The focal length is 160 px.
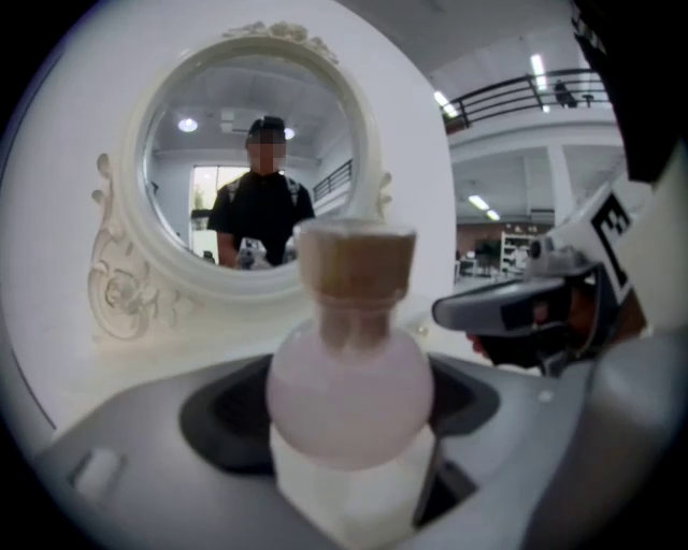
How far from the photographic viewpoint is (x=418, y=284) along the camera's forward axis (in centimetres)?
53.0

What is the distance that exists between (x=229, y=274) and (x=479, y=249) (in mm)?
6999

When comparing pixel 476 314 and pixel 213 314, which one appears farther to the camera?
pixel 213 314

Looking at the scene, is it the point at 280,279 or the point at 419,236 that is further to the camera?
the point at 419,236

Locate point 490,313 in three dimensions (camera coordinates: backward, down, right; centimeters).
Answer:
(-8.7, 2.6, 9.9)

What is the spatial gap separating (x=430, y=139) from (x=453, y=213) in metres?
0.373

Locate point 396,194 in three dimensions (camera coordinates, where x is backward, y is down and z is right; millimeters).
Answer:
(-412, -224, 142)

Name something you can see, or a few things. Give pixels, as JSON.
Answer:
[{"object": "bottle", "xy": [349, 379]}]

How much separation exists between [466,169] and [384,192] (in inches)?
127.92

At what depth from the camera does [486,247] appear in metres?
4.713

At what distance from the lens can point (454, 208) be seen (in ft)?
2.361

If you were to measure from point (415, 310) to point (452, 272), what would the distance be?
0.596 meters

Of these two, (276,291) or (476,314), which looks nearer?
(476,314)

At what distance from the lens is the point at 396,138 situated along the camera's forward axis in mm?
395

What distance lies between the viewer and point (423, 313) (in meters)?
0.316

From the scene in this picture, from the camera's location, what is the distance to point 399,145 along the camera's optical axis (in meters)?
0.407

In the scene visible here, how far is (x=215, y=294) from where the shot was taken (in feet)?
0.691

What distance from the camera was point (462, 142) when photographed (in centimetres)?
171.7
